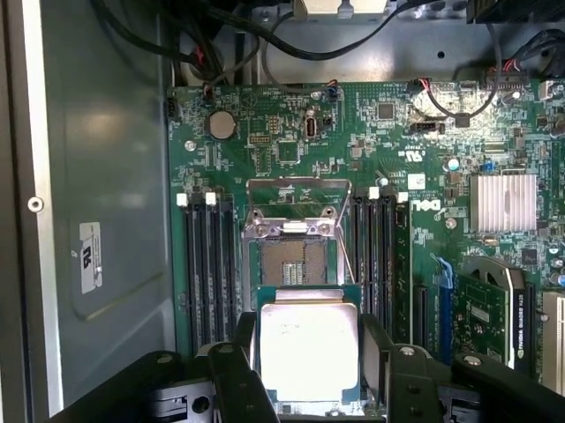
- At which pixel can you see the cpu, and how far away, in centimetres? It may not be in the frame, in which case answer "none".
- (309, 345), 13.2 cm
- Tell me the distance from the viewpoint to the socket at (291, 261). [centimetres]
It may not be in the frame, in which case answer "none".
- 25.8 cm
